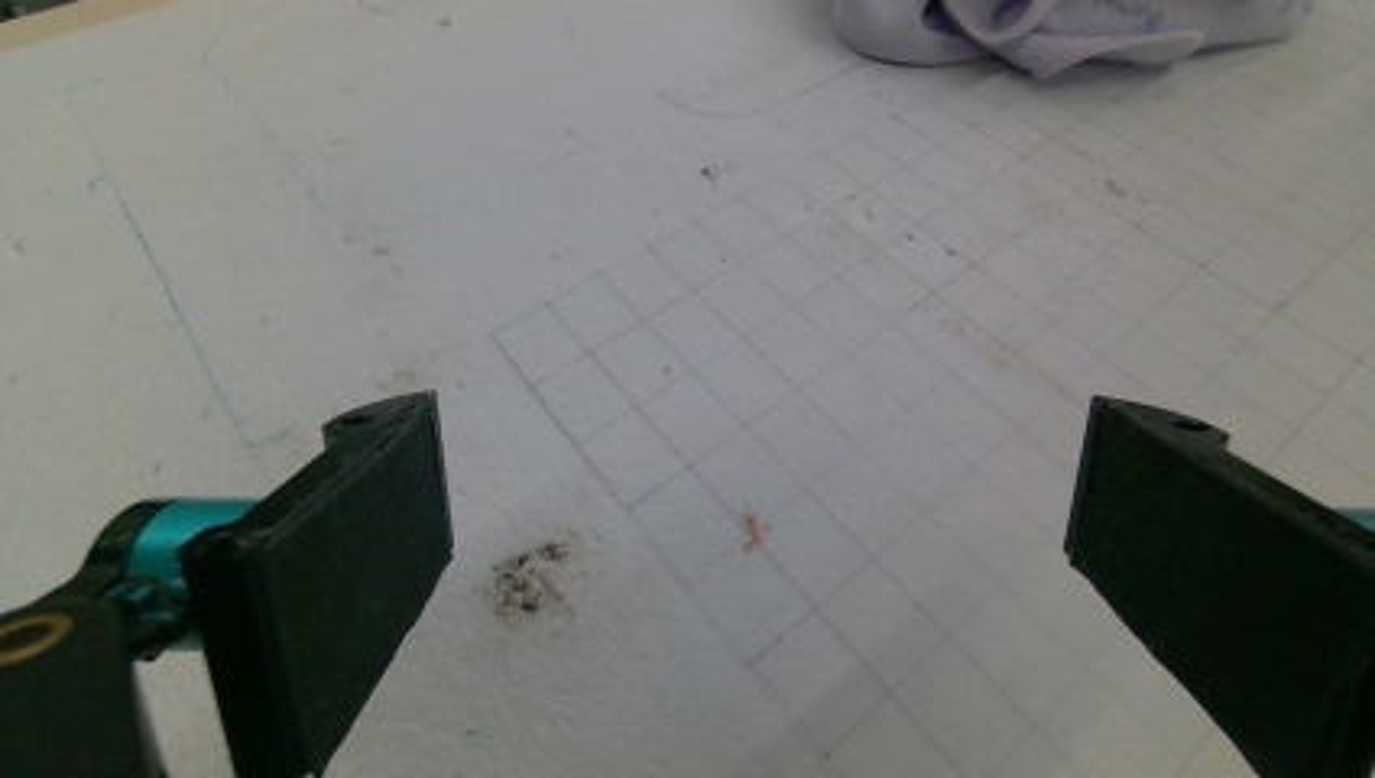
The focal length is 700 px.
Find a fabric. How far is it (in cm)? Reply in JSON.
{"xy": [1049, 34], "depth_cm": 28.5}
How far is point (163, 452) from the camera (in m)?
0.183
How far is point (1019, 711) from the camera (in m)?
0.147
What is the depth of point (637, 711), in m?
0.148
